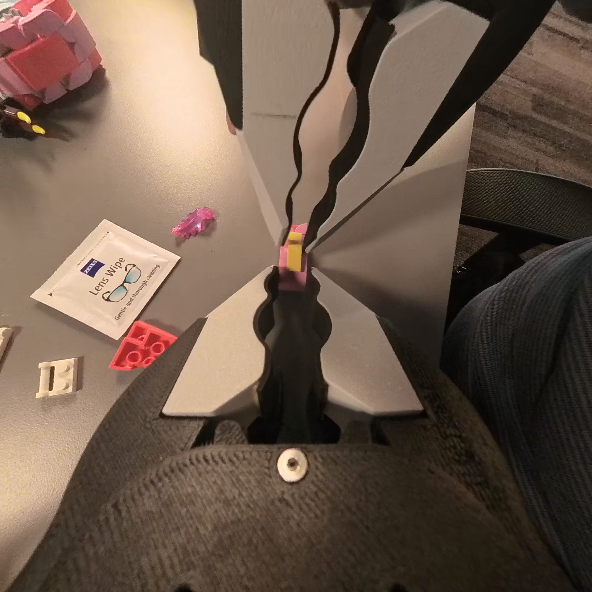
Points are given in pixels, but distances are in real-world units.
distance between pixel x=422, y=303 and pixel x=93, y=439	17.1 cm.
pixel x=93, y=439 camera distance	5.9 cm.
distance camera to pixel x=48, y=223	14.2 cm.
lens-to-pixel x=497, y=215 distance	29.3 cm.
